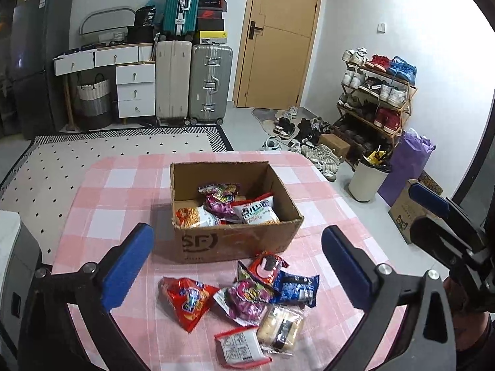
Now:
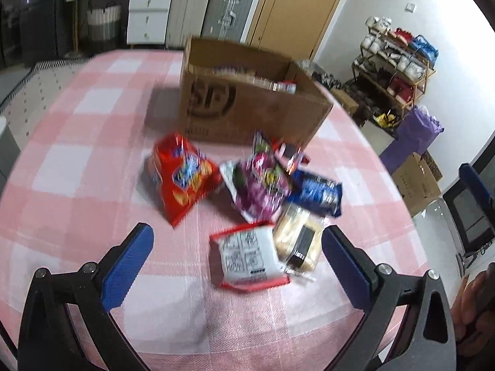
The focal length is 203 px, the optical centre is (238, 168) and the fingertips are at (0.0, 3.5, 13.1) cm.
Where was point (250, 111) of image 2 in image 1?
[233, 242]
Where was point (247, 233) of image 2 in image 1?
[238, 335]
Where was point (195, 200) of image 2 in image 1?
[201, 315]
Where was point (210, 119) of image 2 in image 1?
[202, 251]
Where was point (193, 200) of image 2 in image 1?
[199, 315]
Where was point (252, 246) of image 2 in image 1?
[242, 343]
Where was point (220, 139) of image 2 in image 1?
[213, 260]
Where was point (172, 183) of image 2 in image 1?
[182, 310]
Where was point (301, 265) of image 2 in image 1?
[282, 347]
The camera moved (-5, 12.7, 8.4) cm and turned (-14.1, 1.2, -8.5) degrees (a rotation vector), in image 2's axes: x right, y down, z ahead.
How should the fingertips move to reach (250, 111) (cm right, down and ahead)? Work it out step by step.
Same point in image 1: (233, 242)
Lens distortion: too large to triangulate
Depth ≈ 28.7 cm
Right of the camera = (x - centre x) · depth / focal length = (250 - 238) · 28.7 / 203 = 1.7 cm
Down from the camera = (y - centre y) · depth / focal length = (111 - 168) · 28.7 / 203 = -8.1 cm
Offset = (right, down, depth) - fingertips = (1.7, -8.1, 28.7) - (0.0, 3.5, 13.1) = (1.7, -11.6, 15.6) cm
Would the fingertips close on that exact spot? no
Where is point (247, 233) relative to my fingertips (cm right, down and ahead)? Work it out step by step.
Same point in image 1: (238, 335)
Lens distortion: too large to triangulate
Depth ≈ 20.6 cm
Right of the camera ≈ 0.9 cm
Down from the camera ≈ 6.9 cm
Offset = (right, down, depth) - fingertips = (0.9, 6.9, 20.6) - (0.0, 3.5, 13.1) = (0.9, 3.4, 7.5) cm
Would the fingertips close on that exact spot? no
